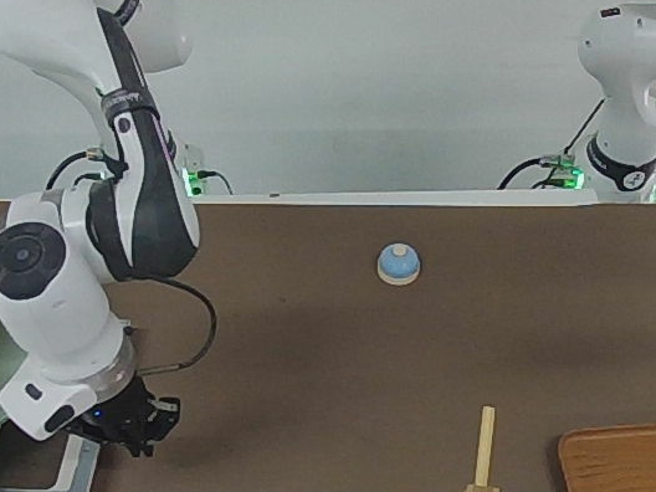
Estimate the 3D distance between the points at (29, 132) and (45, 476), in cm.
121.1
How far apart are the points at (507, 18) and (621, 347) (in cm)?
92.2
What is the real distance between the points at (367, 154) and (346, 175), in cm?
8.8
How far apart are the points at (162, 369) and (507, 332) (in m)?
0.489
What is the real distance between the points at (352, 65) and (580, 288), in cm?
89.5
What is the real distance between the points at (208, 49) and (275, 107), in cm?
20.5
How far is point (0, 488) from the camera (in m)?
0.905
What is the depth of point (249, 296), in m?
1.132
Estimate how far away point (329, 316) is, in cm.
111.0
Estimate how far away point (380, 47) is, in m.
1.703
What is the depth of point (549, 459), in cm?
98.2
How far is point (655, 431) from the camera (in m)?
0.995
